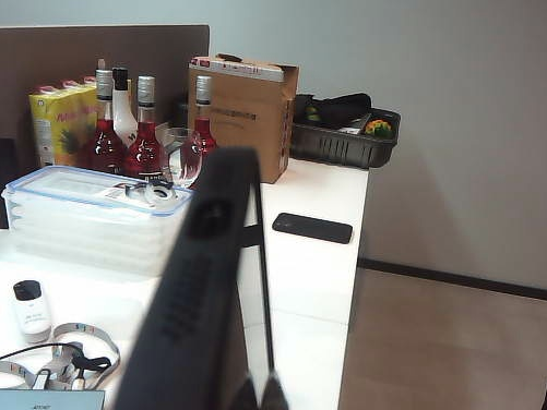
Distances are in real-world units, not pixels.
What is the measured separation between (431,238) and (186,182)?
164.3 centimetres

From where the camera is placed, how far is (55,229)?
82.7cm

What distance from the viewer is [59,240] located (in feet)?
2.740

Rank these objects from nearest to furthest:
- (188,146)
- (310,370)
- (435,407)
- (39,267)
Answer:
1. (310,370)
2. (39,267)
3. (188,146)
4. (435,407)

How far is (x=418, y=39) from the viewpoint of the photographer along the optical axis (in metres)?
2.039

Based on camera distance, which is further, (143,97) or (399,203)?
(399,203)

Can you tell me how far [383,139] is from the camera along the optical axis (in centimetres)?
152.7

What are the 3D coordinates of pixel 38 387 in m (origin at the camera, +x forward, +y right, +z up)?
(0.550, -0.255, -0.199)

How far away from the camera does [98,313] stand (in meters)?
0.683

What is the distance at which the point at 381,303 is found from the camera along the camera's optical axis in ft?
7.009

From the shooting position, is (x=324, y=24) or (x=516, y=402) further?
(x=324, y=24)

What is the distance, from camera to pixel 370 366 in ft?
5.742

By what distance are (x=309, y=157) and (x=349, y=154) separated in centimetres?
12.9

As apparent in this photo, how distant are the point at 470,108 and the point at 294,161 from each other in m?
0.995

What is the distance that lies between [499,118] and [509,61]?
0.232 m

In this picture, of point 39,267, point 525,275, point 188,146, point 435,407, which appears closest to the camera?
point 39,267

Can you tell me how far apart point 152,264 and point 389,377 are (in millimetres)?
1187

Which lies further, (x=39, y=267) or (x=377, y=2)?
(x=377, y=2)

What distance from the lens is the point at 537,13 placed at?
1.896 meters

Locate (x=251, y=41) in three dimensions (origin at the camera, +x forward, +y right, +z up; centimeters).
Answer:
(221.4, -9.7, 72.9)

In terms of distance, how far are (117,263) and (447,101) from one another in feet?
5.600

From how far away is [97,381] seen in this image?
0.585m

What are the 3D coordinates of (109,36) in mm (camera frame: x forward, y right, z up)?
(1247, -406, 420)
